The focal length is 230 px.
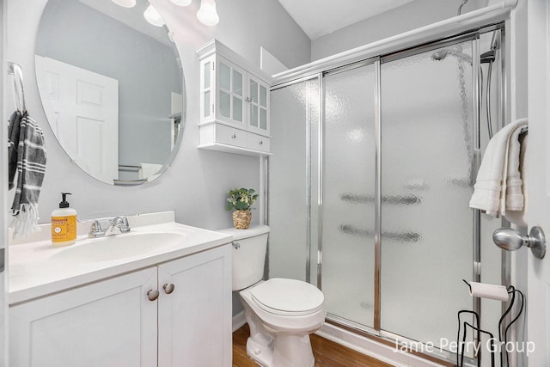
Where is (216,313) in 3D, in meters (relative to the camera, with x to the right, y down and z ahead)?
(-0.24, 0.53, 0.94)

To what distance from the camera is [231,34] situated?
66.3 inches

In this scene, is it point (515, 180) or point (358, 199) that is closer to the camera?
point (515, 180)

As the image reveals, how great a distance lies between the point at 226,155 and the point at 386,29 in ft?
6.54

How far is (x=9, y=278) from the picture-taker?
56 cm

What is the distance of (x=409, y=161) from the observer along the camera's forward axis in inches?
56.9

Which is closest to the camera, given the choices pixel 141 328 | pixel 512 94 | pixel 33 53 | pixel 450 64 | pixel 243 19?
pixel 141 328

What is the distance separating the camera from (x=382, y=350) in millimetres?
1431

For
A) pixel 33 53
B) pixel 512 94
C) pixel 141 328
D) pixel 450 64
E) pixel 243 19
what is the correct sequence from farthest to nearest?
1. pixel 243 19
2. pixel 450 64
3. pixel 512 94
4. pixel 33 53
5. pixel 141 328

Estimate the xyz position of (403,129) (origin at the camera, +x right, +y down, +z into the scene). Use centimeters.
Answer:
(81, -34, 146)

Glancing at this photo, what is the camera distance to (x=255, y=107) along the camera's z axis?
1.71 m

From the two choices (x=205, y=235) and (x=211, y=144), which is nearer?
(x=205, y=235)

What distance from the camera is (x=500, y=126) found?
3.80 feet

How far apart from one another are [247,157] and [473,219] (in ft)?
4.86

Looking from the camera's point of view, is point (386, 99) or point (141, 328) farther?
point (386, 99)

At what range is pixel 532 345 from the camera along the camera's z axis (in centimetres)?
51

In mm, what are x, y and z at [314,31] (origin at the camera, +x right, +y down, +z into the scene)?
(436, -1661, 2523)

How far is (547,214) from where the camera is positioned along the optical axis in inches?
17.5

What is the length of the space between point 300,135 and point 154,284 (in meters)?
1.46

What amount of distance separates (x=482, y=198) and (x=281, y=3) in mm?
2290

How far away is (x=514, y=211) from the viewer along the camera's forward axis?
0.78 m

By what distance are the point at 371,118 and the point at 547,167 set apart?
3.89 feet

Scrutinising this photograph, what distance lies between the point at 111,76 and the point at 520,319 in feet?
6.92
